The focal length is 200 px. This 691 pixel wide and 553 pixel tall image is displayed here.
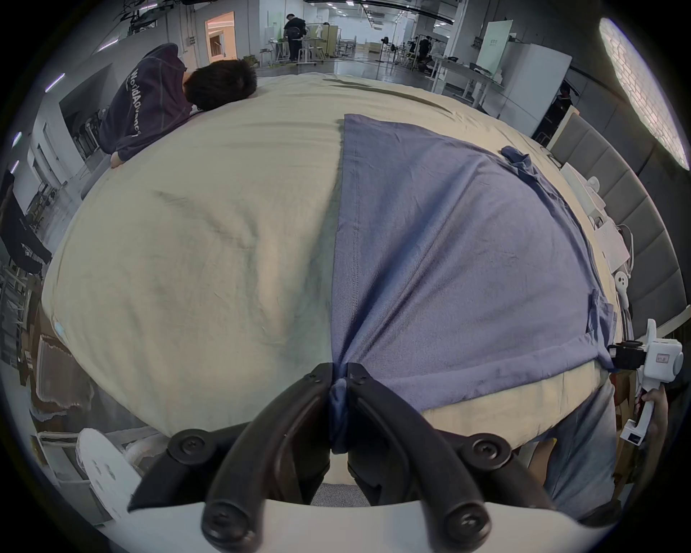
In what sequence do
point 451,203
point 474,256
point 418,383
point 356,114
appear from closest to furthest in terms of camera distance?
point 418,383 → point 474,256 → point 451,203 → point 356,114

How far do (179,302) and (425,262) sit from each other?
24.0 centimetres

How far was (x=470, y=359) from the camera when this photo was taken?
159mm

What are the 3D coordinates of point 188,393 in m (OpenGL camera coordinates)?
(-0.132, -0.098, -0.120)

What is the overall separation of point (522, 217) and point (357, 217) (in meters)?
0.30

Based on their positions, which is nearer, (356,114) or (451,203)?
(451,203)

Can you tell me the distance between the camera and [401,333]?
16.1cm

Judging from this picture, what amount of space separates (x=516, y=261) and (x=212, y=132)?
587mm

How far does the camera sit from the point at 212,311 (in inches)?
6.00

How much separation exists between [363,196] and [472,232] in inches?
5.54

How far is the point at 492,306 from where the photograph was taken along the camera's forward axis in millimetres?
179

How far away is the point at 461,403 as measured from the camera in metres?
0.14

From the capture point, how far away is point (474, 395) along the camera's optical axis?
0.475ft

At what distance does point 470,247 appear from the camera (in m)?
0.21

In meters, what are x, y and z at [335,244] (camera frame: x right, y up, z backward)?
(-0.010, 0.031, -0.190)

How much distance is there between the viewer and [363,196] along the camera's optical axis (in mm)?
222

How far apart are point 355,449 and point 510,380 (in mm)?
183

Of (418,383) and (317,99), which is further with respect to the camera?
(317,99)

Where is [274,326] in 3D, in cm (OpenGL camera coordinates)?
(-5.7, -3.9, -15.3)

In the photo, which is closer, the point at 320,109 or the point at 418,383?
the point at 418,383

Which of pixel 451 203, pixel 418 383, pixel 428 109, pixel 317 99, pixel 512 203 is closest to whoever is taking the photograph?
pixel 418 383

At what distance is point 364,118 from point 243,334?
0.42 metres

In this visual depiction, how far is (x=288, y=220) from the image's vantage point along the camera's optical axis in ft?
0.65
